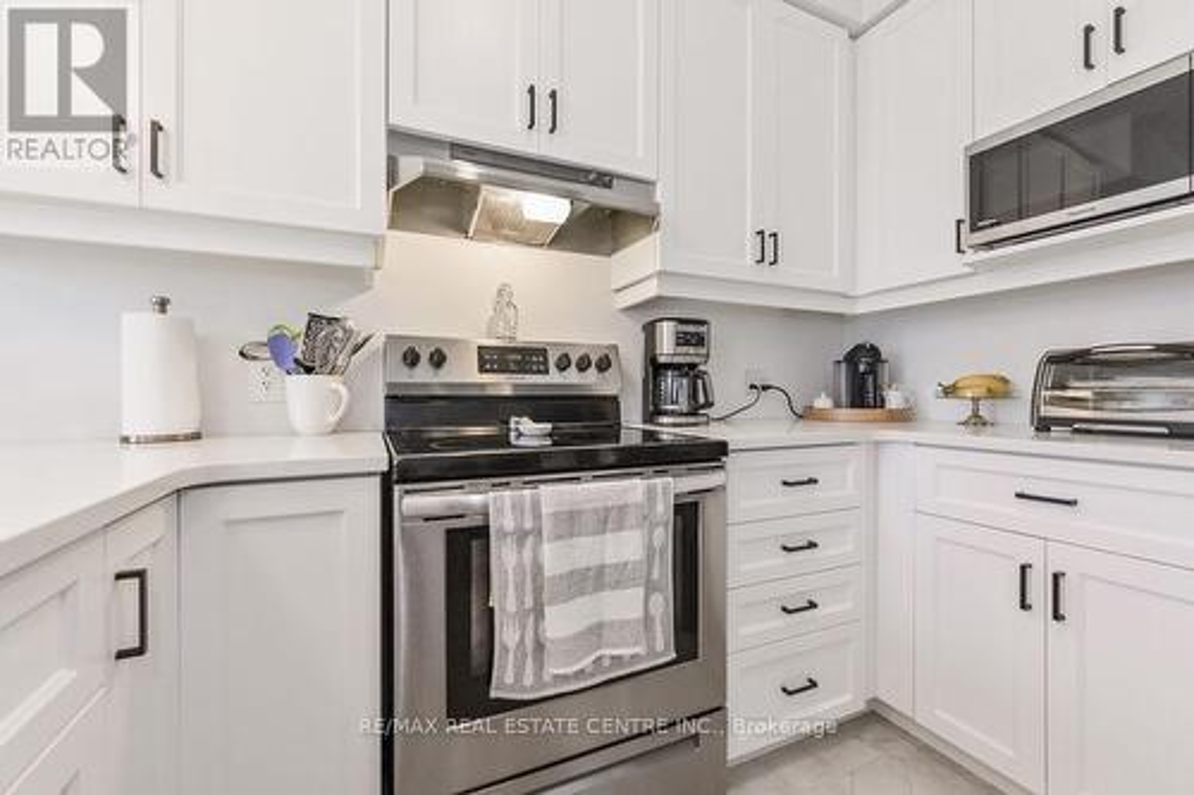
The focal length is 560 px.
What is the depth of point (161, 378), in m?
1.285
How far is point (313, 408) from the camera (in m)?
1.446
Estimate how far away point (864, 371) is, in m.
2.240
